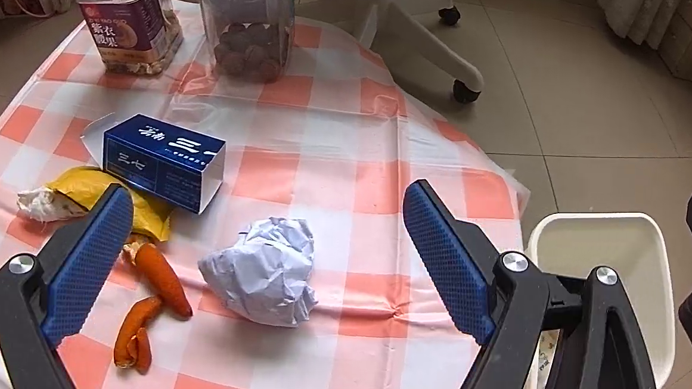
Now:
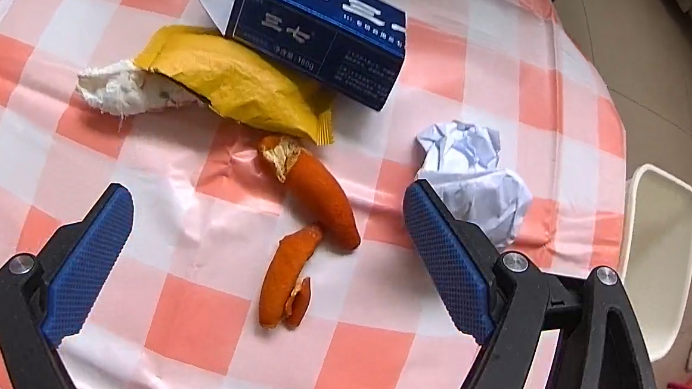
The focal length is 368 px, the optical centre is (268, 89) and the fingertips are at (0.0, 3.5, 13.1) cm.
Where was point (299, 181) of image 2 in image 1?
[143, 265]
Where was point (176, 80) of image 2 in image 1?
[68, 196]
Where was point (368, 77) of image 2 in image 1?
[183, 189]
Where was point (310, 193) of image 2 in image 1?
[150, 273]
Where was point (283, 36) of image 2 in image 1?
[131, 167]
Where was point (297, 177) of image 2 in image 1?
[141, 262]
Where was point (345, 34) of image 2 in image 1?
[163, 161]
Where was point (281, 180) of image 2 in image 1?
[134, 264]
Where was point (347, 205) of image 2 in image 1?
[177, 283]
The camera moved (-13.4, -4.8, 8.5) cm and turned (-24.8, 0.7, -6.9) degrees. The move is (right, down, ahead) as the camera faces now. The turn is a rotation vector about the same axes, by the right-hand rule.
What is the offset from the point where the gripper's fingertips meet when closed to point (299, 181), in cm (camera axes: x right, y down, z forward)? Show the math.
Match in image 1: (143, 265)
Lens distortion: too large to triangulate
Depth ≈ 20.9 cm
Right of the camera = (x - centre x) * depth / focal length = (299 - 268) * 20.9 / 368 = 1.8 cm
Down from the camera = (y - centre y) * depth / focal length = (181 - 89) * 20.9 / 368 = 5.2 cm
Offset = (right, down, depth) - fingertips = (1.8, 5.2, 20.9) - (0.0, 3.5, 13.1) = (1.8, 1.7, 7.8) cm
Between the fingers? no
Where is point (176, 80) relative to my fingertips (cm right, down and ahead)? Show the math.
Match in image 1: (68, 196)
Lens distortion: too large to triangulate
Depth ≈ 21.0 cm
Right of the camera ≈ -5.4 cm
Down from the camera ≈ -0.6 cm
Offset = (right, down, depth) - fingertips = (-5.4, -0.6, 21.0) - (0.0, 3.5, 13.1) = (-5.4, -4.1, 7.9) cm
Between the fingers? no
